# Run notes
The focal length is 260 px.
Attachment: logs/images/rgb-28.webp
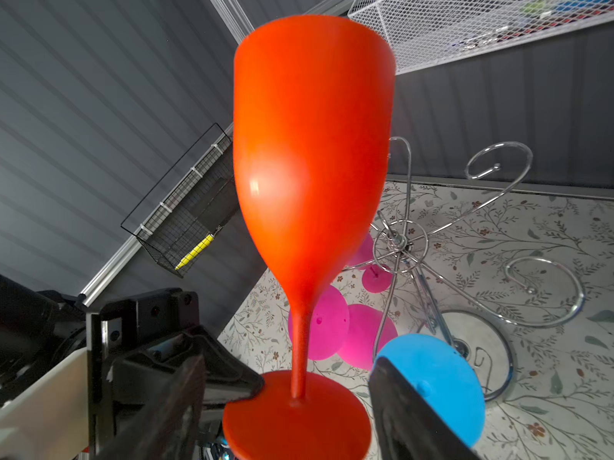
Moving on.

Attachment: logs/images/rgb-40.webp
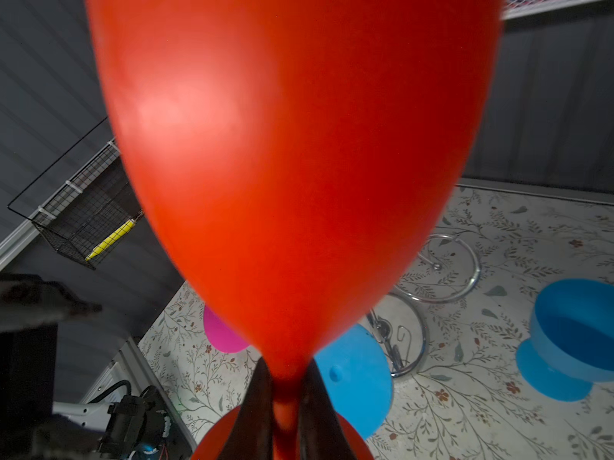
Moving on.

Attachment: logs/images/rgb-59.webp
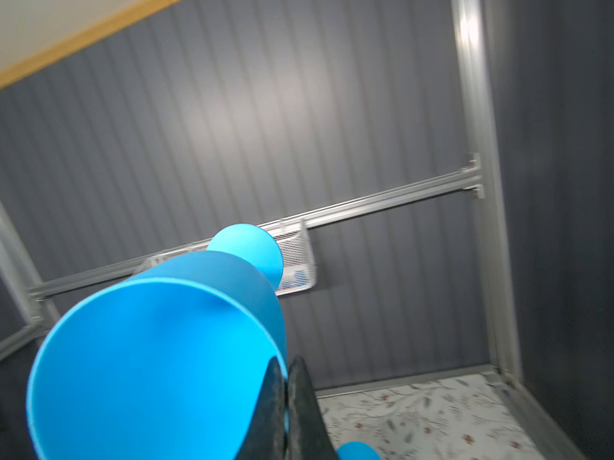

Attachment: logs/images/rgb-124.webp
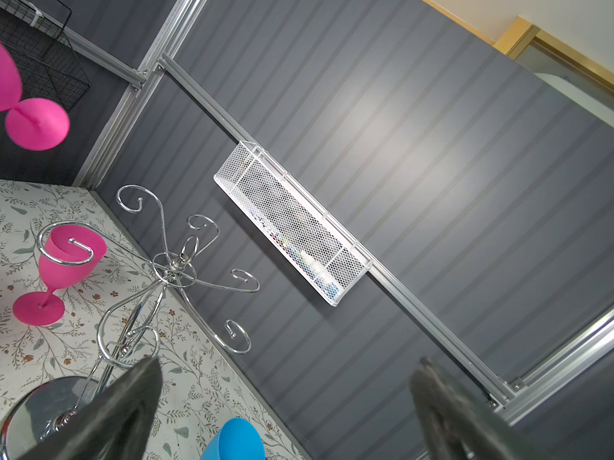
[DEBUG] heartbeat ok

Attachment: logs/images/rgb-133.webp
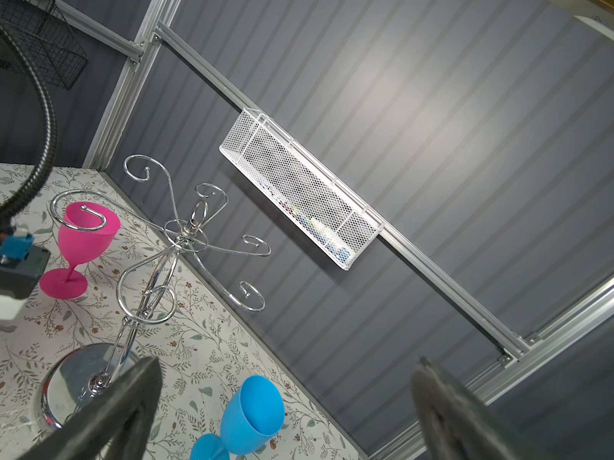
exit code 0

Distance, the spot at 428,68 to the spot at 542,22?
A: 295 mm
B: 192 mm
B
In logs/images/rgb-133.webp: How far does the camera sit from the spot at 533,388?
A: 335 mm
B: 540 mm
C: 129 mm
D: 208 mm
B
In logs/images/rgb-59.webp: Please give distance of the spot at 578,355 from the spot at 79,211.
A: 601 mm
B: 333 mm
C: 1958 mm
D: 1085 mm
D
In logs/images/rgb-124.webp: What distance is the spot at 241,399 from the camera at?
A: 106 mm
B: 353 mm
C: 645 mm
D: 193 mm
C
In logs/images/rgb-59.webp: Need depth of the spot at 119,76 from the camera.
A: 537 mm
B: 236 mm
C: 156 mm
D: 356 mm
A
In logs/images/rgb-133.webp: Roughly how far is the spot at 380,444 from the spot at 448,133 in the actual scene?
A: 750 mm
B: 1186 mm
A
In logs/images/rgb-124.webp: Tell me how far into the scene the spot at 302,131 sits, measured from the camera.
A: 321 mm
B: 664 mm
B
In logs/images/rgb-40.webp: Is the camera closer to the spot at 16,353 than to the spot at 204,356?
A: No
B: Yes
B
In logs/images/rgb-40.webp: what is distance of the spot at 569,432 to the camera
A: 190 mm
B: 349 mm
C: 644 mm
B
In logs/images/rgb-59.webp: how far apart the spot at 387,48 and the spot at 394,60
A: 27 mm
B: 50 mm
A
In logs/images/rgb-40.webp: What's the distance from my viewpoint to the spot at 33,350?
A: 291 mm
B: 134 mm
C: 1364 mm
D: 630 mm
B
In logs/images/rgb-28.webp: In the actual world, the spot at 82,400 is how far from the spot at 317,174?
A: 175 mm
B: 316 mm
A
